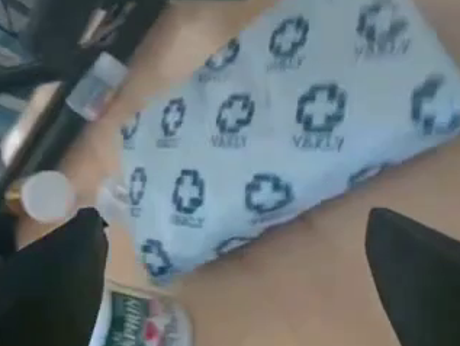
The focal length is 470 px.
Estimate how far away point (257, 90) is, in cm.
23.2
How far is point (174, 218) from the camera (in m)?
0.250
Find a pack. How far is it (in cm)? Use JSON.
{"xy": [299, 153], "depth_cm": 21.0}
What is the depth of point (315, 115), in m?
0.208
